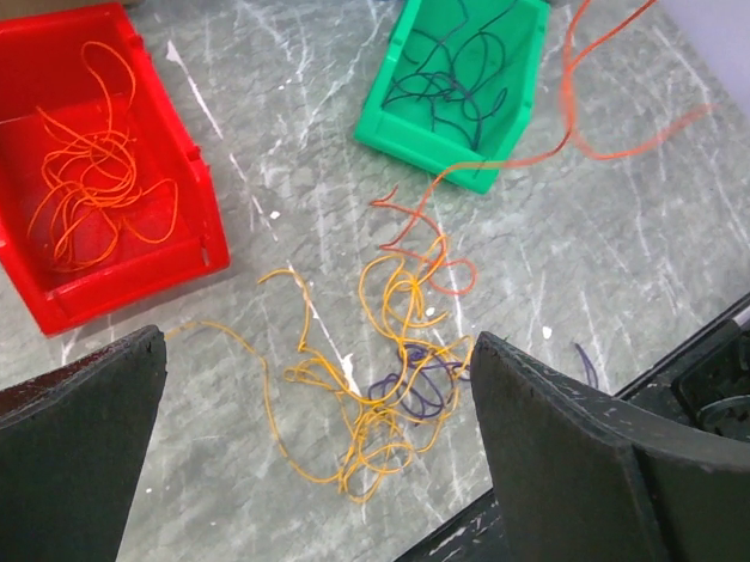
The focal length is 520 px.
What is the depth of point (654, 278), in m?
0.486
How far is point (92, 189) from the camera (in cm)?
35.5
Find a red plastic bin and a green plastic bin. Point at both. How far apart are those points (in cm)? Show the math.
Red plastic bin: pixel (0, 68), depth ≈ 32.2 cm
Green plastic bin: pixel (451, 95), depth ≈ 48.7 cm
Offset in the image plane ≈ 32.2 cm
Depth offset = 48.7 − 32.2 = 16.5 cm
Distance = √(offset in the image plane² + depth offset²) = √(32.2² + 16.5²) = 36.2 cm
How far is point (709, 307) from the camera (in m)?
0.492
